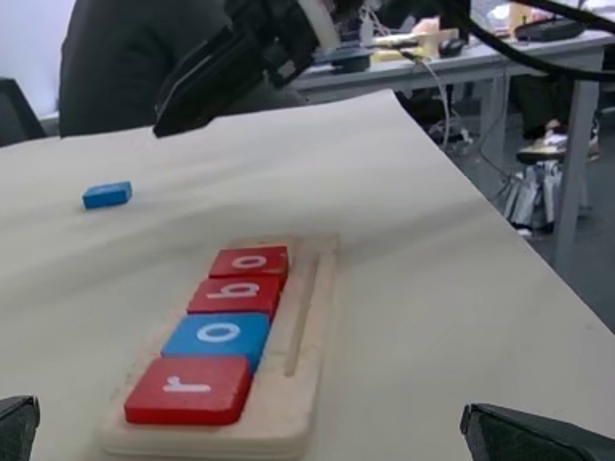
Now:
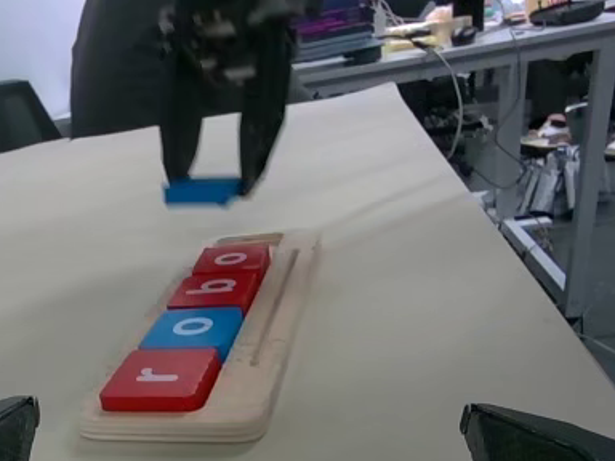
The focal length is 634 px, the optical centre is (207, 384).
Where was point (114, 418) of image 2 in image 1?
[140, 432]
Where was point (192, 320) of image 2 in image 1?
[217, 326]
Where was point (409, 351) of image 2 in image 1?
[450, 363]
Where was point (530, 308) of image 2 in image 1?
[572, 319]
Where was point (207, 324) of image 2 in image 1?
[233, 330]
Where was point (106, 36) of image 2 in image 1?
[98, 34]
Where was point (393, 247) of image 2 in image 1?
[415, 253]
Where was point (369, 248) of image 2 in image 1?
[390, 254]
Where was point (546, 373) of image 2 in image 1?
[602, 389]
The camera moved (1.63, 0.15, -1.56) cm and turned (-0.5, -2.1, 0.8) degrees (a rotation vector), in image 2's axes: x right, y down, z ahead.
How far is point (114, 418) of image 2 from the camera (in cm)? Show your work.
Match in image 1: (140, 432)
Lens distortion: small
With the camera's turn undone = (140, 432) rotated by (0.5, 2.1, -0.8) degrees = (164, 427)
Disparity in x = 164 - 114 = 50 px
Pixels from centre = 164 - 207 = -43 px
Depth = (focal length * move right - pixels from centre * move ahead) / disparity = (634 * 1.63 - (-43) * (-1.56)) / 50 = (1033.42 - 67.08) / 50 = 966.34 / 50 = 19.3 cm
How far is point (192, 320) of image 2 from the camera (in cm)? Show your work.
Match in image 1: (217, 326)
Lens distortion: small
With the camera's turn undone = (217, 326) rotated by (0.5, 2.1, -0.8) degrees = (239, 320)
Disparity in x = 239 - 192 = 47 px
Pixels from centre = 239 - 207 = 32 px
Depth = (focal length * move right - pixels from centre * move ahead) / disparity = (634 * 1.63 - 32 * (-1.56)) / 47 = (1033.42 - (-49.92)) / 47 = 1083.34 / 47 = 23.0 cm
